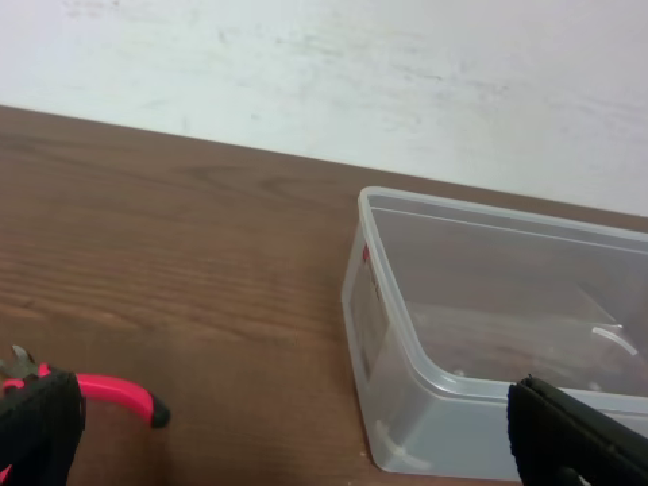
Query: how far away is point (355, 173) from the camera in this shot
In inches, please. Roughly is fine. Leave out the unit.
Result: 24
Query: I'd like to know the distance between point (263, 307) and point (85, 61). In inches, please. Roughly is fine. Leave out the unit.
Result: 15
Query: How far from the camera would you say point (157, 215) is? In inches, please. Roughly is fine. Leave out the unit.
Result: 16
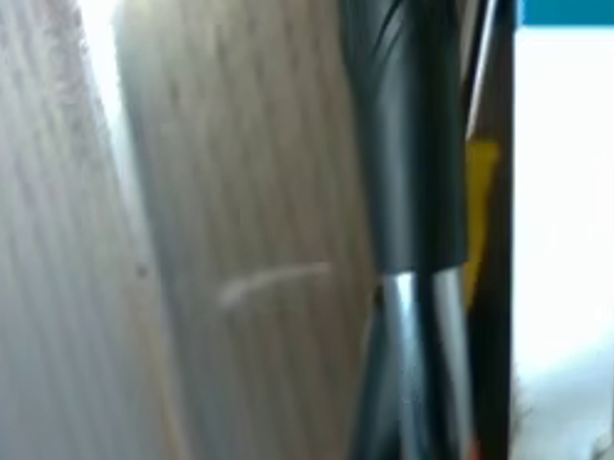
Query: how far away is point (335, 253) from the camera in this shot
In inches, please. Roughly is fine. Leave out the unit.
Result: 5
Query: I'd like to know the distance between point (394, 186) and point (612, 236). In inches, please. Roughly is fine. Leave out the unit.
Result: 1
Query: How far from the camera would you say point (355, 65) is? In inches, please. Roughly is fine. Leave out the unit.
Result: 4
